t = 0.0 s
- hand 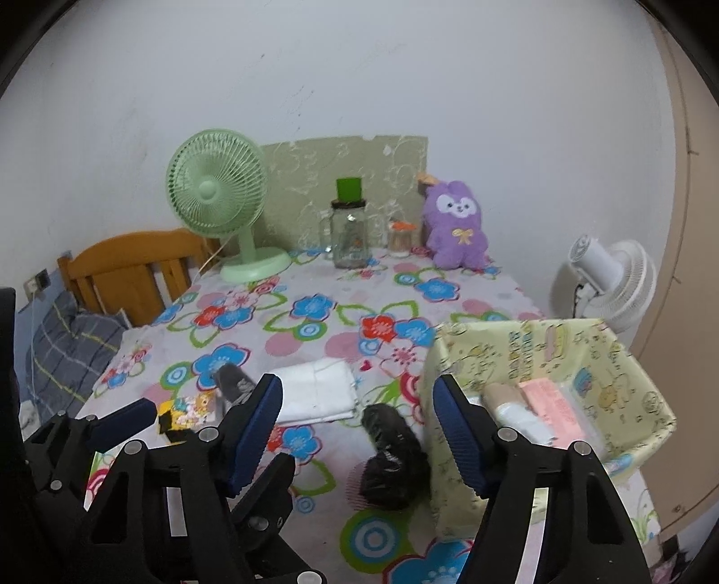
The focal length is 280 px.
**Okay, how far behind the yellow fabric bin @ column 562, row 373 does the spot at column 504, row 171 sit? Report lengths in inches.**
13.3

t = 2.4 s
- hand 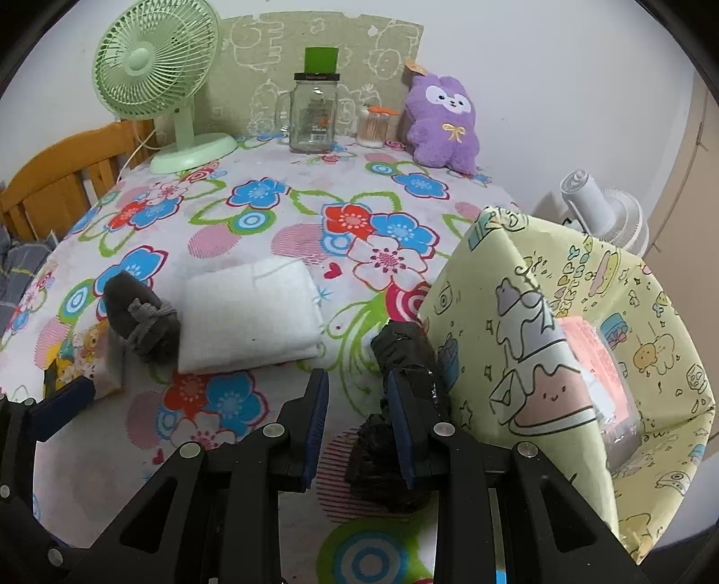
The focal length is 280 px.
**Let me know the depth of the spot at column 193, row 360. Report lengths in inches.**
5.4

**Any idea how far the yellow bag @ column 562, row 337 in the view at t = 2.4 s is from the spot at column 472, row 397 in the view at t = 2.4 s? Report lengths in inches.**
2.0

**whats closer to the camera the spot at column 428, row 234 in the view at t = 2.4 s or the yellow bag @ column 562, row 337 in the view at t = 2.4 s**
yellow bag @ column 562, row 337 in the view at t = 2.4 s

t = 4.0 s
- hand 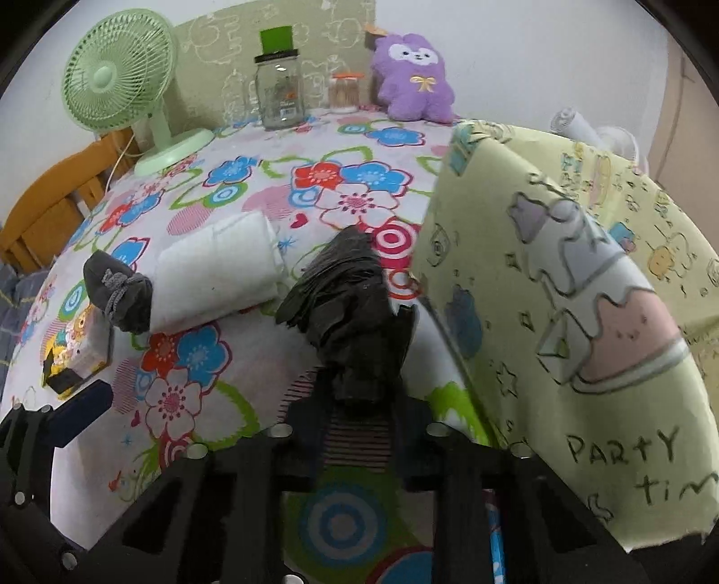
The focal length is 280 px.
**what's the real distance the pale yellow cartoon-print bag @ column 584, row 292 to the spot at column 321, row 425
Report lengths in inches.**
3.3

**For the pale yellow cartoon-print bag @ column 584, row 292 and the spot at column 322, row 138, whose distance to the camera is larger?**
spot at column 322, row 138

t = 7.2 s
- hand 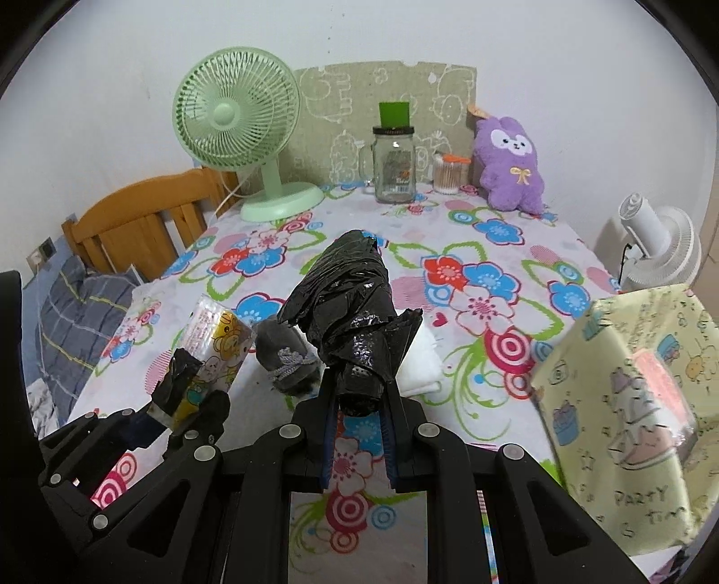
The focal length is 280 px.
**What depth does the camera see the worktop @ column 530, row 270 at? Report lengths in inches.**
11.9

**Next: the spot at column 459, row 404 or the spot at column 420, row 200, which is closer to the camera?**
spot at column 459, row 404

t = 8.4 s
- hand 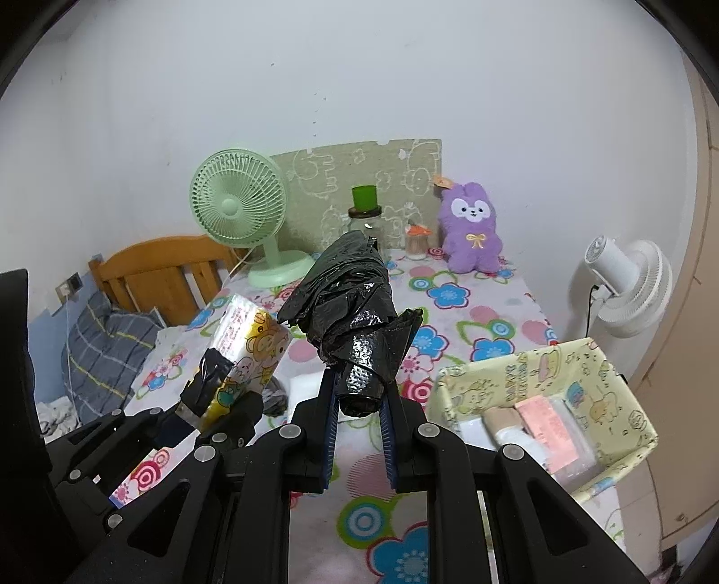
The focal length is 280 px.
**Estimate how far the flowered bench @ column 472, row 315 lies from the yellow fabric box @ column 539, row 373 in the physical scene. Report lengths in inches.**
8.5

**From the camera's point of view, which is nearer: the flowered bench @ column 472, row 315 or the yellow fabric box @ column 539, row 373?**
yellow fabric box

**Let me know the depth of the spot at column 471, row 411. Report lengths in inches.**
10.3

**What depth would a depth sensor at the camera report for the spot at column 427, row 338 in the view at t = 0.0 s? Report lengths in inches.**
14.4

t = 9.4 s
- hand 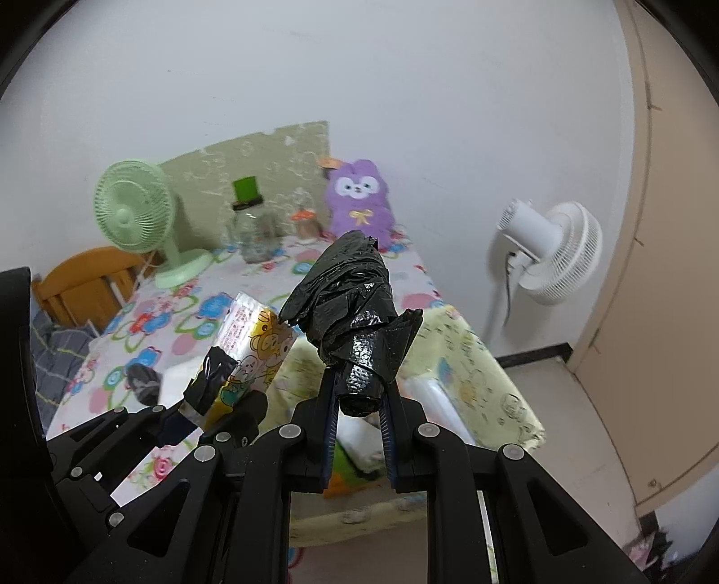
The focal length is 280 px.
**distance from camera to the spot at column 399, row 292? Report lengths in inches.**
17.6

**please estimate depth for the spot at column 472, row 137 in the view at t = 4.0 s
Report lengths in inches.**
2.9

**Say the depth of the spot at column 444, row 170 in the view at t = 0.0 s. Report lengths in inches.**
23.2

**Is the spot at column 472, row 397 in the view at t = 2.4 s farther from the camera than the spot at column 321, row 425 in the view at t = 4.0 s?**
yep

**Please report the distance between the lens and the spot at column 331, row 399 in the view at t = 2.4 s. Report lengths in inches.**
5.9

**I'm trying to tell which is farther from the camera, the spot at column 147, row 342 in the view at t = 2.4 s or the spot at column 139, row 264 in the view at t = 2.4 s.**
spot at column 139, row 264 in the view at t = 2.4 s

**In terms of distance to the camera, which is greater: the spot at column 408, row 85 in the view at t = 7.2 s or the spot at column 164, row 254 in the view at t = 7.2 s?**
spot at column 164, row 254 in the view at t = 7.2 s

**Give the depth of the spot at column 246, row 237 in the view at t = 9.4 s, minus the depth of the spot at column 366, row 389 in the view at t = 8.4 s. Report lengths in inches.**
18.0

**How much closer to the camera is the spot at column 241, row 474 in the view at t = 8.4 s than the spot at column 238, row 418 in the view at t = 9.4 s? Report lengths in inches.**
2.2

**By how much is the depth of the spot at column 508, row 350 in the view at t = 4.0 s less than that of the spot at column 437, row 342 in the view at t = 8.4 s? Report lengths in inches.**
12.8

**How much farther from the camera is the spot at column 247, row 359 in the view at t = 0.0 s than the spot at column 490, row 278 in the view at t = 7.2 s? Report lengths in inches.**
1.9

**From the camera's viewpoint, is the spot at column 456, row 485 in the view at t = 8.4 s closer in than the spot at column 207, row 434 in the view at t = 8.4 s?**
yep

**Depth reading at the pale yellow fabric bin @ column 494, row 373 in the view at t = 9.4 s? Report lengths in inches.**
7.4

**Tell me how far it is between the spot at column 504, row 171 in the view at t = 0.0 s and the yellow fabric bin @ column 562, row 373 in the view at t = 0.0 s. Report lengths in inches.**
22.1

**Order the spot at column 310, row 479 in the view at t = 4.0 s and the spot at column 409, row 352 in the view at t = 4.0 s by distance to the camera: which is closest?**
spot at column 310, row 479 in the view at t = 4.0 s

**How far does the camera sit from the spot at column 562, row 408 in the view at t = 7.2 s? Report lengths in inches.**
5.4

